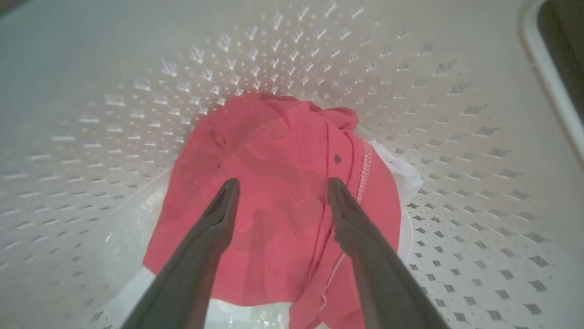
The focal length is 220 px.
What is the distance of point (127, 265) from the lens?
174 millimetres

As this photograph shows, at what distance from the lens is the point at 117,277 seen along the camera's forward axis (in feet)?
0.566

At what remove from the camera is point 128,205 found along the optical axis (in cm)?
16.3

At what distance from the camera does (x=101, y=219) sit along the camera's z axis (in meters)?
0.151

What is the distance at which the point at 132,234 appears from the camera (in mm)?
172

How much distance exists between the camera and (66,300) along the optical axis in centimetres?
14.9

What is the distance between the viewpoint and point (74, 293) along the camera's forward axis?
15.5 cm
